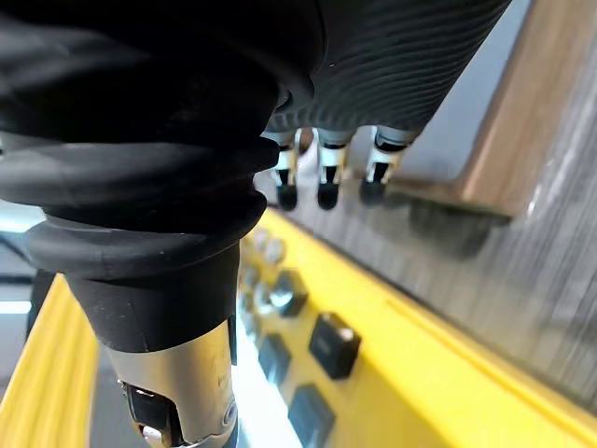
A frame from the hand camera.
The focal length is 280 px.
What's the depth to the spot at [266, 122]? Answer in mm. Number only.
68
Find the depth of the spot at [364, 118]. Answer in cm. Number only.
8.5
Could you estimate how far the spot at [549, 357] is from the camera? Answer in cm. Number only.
43.4
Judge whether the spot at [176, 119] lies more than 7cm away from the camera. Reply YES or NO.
NO
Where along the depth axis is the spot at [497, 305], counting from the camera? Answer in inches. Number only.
19.6
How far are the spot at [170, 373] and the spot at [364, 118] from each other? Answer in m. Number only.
0.095
